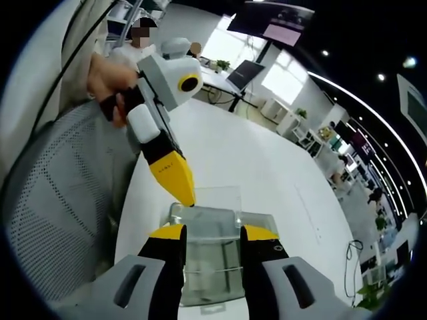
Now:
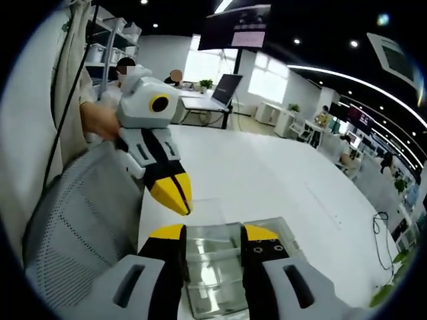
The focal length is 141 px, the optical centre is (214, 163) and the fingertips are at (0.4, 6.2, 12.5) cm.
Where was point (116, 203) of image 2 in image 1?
[107, 162]
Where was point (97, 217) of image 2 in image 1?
[84, 175]
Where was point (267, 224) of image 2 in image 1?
[257, 219]
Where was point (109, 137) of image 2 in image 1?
[110, 92]
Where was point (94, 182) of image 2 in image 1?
[89, 135]
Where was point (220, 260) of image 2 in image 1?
[205, 245]
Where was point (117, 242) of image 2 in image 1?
[100, 206]
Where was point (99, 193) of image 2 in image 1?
[91, 149]
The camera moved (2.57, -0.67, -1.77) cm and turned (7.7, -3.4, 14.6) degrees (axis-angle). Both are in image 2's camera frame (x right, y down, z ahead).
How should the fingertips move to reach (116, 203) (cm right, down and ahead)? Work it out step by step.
Match in image 1: (107, 162)
Lens distortion: too large to triangulate
Estimated depth ≈ 22.7 cm
Right of the camera ≈ -19.7 cm
Down from the camera ≈ 8.0 cm
Offset = (right, down, depth) − fingertips = (-19.7, 8.0, 22.7) − (0.4, 6.2, 12.5) = (-20.1, 1.8, 10.2) cm
Between the fingers? no
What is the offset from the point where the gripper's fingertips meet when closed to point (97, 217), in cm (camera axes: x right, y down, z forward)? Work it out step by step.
Match in image 1: (84, 175)
Lens distortion: too large to triangulate
Estimated depth ≈ 17.1 cm
Right of the camera ≈ -20.4 cm
Down from the camera ≈ 9.4 cm
Offset = (right, down, depth) − fingertips = (-20.4, 9.4, 17.1) − (0.4, 6.2, 12.5) = (-20.8, 3.2, 4.6) cm
Between the fingers? no
